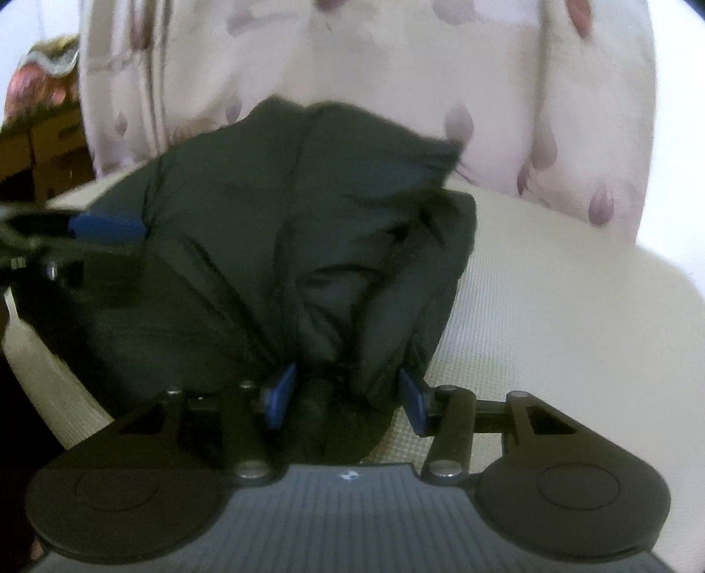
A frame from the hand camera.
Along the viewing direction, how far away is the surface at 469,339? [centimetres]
About 24.3 cm.
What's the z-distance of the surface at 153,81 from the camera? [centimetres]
About 61.0 cm.
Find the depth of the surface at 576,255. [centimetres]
About 39.5 cm.
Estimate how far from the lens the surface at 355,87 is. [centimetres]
About 52.4 cm.
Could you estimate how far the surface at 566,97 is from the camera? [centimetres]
About 36.4 cm.
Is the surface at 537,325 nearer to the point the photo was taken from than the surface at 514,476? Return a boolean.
False
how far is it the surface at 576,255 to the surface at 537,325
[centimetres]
About 23.0 cm.
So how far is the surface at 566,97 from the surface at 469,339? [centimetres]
About 45.0 cm.
